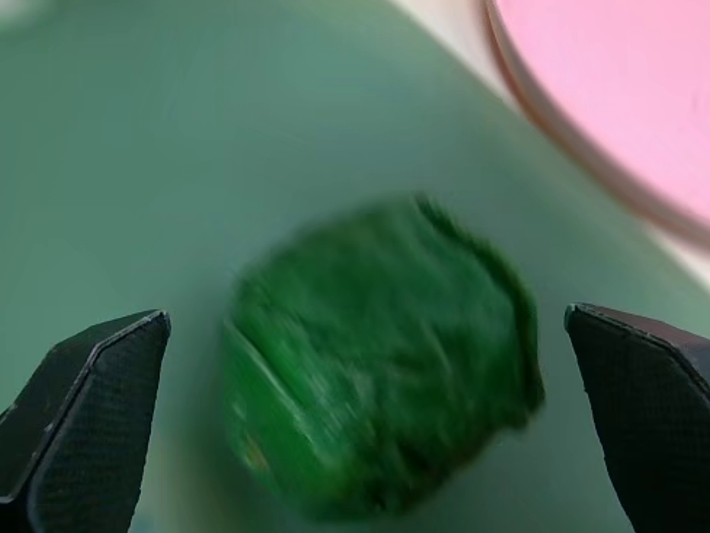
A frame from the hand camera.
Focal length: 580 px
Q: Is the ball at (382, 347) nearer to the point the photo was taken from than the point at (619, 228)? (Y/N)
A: Y
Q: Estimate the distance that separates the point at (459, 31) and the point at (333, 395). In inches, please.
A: 5.8
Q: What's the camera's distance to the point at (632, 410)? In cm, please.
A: 8.3
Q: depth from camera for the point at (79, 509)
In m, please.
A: 0.063
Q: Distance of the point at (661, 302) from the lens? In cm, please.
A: 15.9
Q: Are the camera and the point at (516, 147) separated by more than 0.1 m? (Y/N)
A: Y
